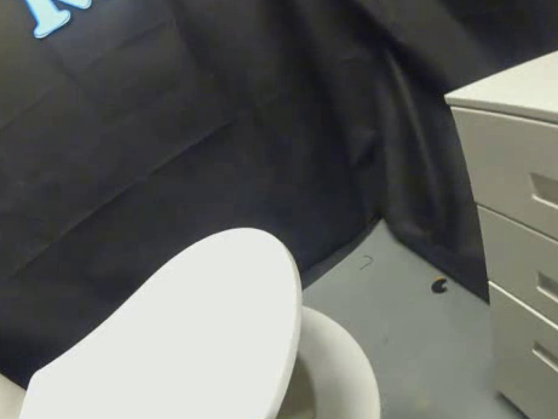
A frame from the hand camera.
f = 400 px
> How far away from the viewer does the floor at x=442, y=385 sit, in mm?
The camera is 564mm from the floor at x=442, y=385.
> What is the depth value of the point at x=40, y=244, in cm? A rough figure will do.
The depth is 84cm.
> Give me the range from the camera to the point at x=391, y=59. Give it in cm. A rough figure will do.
Maybe 92cm.
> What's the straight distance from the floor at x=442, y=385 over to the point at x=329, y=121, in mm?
802mm
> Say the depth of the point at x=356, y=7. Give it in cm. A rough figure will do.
That's 89cm.
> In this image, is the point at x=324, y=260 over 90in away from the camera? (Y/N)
N
